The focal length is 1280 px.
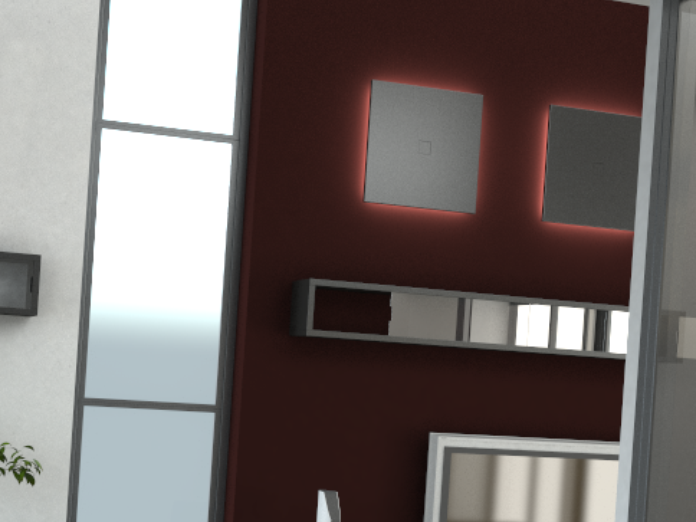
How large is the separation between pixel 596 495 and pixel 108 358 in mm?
2898

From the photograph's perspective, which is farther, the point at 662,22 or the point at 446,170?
the point at 446,170

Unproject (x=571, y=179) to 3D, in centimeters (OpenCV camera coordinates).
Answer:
(130, -47, 756)

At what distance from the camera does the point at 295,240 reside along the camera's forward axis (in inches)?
276

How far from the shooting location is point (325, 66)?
714cm

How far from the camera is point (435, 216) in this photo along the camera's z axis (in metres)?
7.32

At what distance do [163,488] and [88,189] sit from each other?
5.50 ft

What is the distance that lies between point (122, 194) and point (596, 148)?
9.11 feet

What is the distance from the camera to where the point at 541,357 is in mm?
7496

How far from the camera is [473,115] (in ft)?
24.2

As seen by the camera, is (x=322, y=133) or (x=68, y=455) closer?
(x=68, y=455)

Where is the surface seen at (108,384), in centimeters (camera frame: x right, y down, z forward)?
(-130, 67, 683)

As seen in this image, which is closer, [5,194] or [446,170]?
[5,194]

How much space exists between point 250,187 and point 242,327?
766 millimetres

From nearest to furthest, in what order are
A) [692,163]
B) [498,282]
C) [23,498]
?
[692,163] → [23,498] → [498,282]

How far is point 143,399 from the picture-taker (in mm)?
6896

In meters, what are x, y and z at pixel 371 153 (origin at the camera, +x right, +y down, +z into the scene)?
(0.13, -0.59, 7.15)

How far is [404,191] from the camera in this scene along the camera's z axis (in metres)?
7.20

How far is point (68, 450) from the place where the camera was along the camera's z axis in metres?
6.53

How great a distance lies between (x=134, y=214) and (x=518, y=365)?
2371 millimetres

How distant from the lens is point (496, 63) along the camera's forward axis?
7.50m

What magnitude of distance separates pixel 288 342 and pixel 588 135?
2189 millimetres

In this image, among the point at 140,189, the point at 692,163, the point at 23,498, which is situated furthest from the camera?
the point at 140,189
